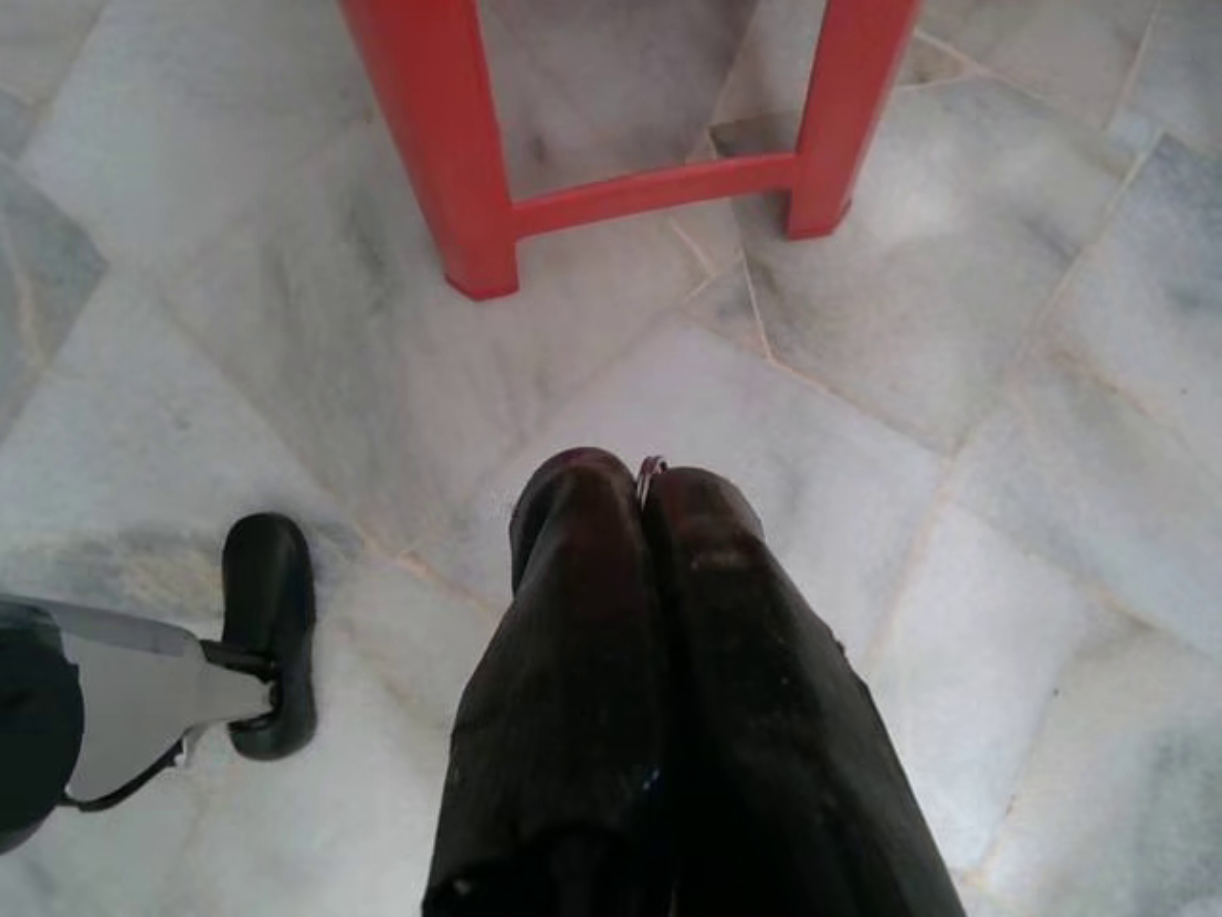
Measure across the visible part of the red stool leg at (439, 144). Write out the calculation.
Physical size ≈ 6.0 cm
Endpoints: (399, 152), (498, 133)
Size in pixels = √((498 - 399)² + (152 - 133)²) = 101 px
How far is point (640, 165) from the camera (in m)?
0.669
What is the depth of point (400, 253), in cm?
66.7
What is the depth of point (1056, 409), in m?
0.645
